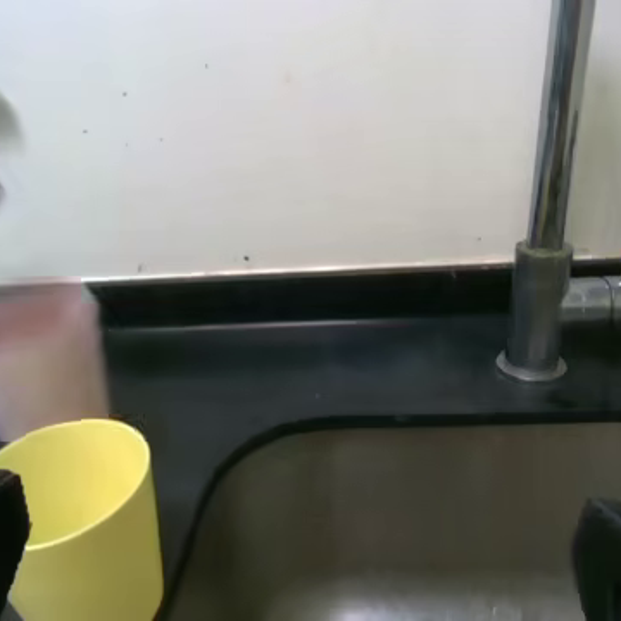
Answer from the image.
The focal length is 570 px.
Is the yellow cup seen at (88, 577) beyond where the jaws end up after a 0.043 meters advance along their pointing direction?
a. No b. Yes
b
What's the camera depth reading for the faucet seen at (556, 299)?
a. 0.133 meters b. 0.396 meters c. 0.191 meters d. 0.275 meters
b
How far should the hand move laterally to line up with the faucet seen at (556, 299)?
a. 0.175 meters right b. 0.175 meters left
a
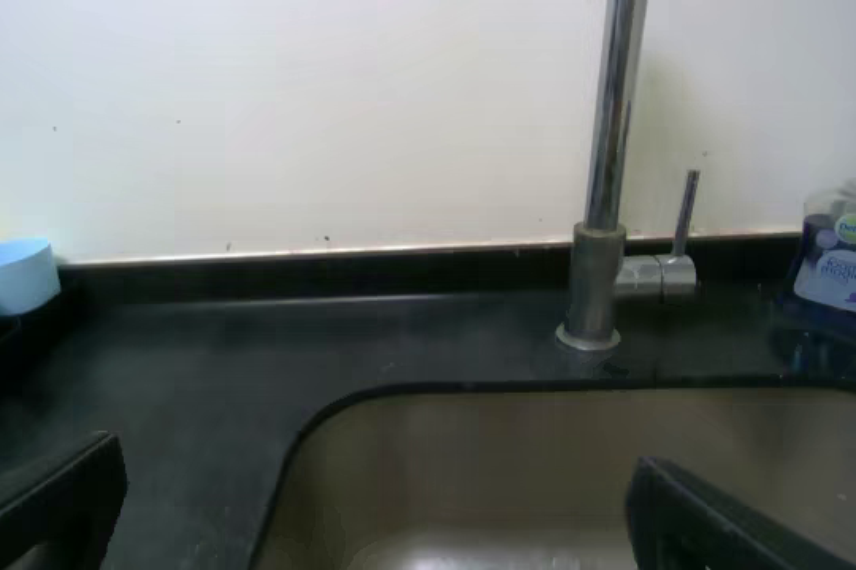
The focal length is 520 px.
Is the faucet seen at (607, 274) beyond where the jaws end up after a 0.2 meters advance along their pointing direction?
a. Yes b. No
a
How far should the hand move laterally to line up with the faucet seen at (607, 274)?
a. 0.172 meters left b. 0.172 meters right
b
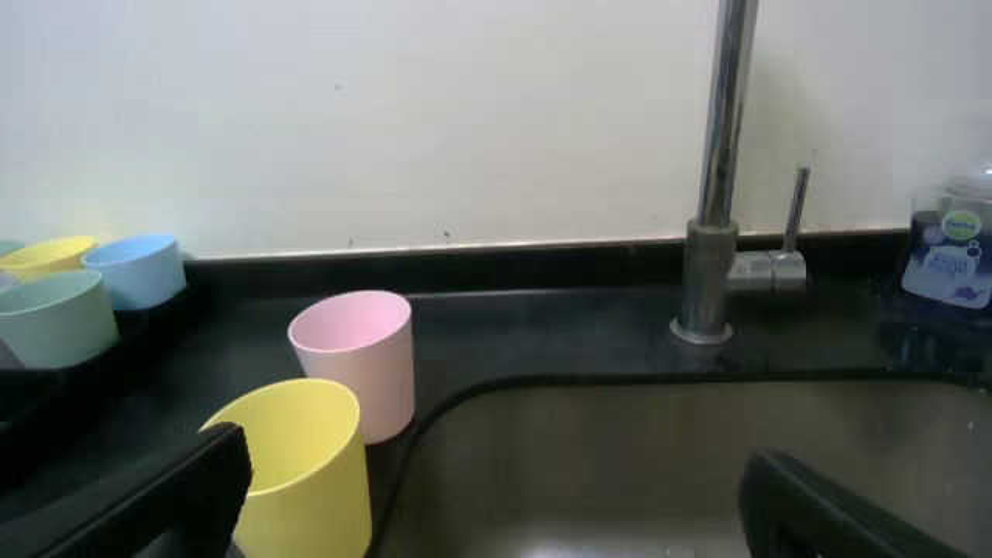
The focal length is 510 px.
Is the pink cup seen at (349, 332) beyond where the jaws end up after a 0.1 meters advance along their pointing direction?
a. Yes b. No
a
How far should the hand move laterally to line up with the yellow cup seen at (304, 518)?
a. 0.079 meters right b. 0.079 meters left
b
